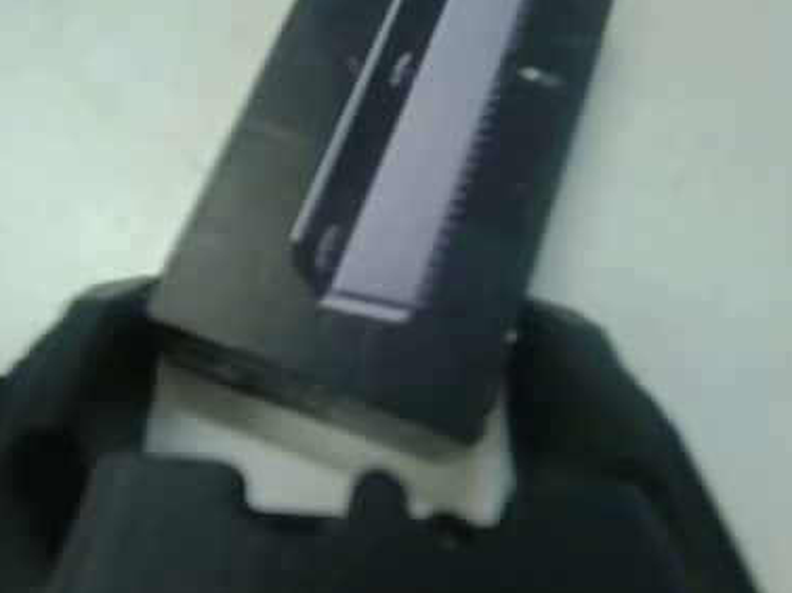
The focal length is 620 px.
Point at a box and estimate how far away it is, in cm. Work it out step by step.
Pixel: (349, 272)
Endpoints: (256, 84), (553, 190)
Apparent size = sqrt((553 - 256)^2 + (190 - 84)^2) = 315 px
True size ≈ 5.3 cm
Depth = focal length * true size / apparent size = 620 * 5.3 / 315 = 10.4 cm
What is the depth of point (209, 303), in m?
0.10
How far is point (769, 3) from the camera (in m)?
0.15
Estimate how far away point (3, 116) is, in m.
0.12
